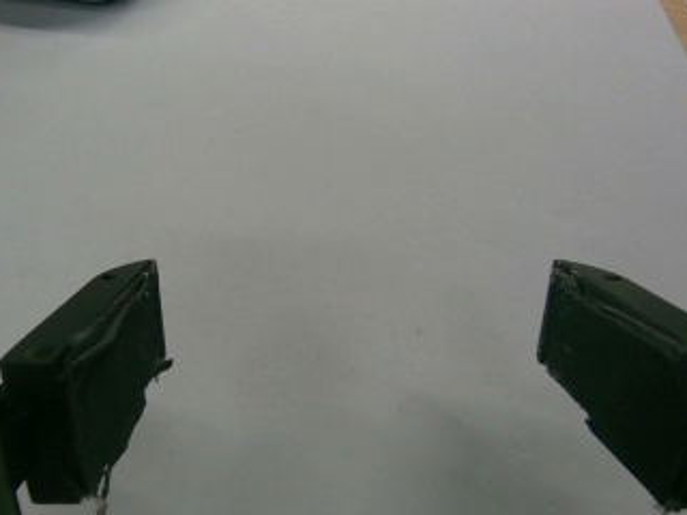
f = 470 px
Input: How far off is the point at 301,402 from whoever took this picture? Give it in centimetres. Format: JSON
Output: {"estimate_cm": 12.1}
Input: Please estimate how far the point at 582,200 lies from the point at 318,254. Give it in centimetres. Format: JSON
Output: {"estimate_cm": 10.1}
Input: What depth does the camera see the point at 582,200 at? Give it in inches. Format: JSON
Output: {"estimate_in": 7.0}
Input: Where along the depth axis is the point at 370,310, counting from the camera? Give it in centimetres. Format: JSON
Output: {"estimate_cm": 14.1}
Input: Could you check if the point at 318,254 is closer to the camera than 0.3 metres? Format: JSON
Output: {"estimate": true}
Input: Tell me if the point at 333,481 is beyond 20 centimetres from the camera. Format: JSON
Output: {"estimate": false}
